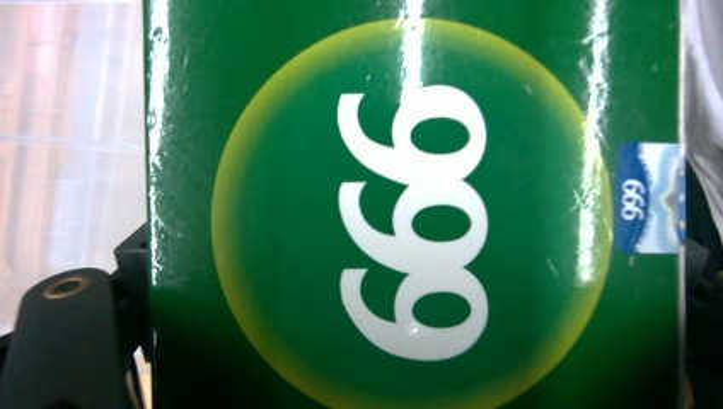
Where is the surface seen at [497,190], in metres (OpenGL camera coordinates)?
(0.023, 0.003, -0.062)

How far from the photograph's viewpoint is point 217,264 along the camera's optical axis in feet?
0.215

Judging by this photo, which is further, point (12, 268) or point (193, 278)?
point (12, 268)

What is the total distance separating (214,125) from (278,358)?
43 mm

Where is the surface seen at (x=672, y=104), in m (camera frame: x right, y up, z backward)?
(0.052, 0.017, -0.061)

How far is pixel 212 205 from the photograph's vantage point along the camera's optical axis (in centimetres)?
6.5

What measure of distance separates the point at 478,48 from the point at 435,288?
41mm

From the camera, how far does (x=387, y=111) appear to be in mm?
63

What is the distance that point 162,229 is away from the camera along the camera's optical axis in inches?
2.60

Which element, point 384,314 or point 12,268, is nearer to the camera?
point 384,314

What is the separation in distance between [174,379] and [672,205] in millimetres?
93

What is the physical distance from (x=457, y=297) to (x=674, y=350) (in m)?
0.038

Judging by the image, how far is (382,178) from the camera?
6.3 cm

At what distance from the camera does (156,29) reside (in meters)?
0.064

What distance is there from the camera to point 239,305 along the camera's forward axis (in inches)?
2.58

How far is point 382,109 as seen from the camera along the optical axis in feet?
0.207

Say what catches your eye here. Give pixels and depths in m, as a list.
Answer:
- green box (410, 212): 0.063 m

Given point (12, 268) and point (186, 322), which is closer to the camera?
point (186, 322)
